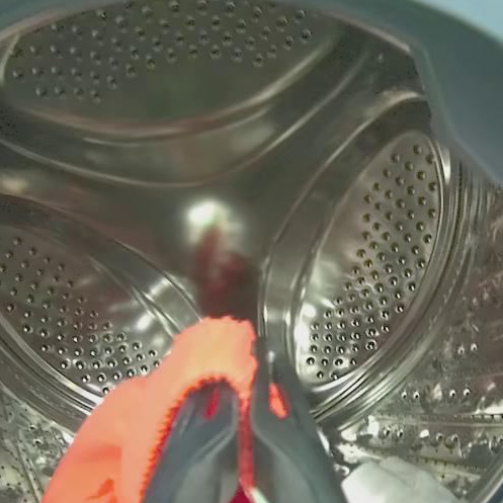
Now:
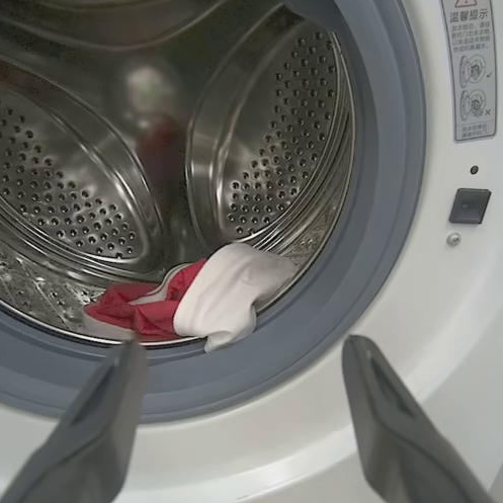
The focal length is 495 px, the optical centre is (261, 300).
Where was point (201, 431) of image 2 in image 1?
out of view
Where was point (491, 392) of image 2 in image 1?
out of view
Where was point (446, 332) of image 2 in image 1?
out of view
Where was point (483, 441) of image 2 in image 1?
out of view
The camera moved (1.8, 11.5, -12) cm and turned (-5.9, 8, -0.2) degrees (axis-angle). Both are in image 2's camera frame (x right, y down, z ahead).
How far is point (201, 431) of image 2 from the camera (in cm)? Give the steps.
Same point in image 1: out of view, so can't triangulate
Estimated depth ~ 37.4 cm
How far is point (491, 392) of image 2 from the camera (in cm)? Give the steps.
Same point in image 1: out of view, so can't triangulate
Estimated depth ~ 34.6 cm
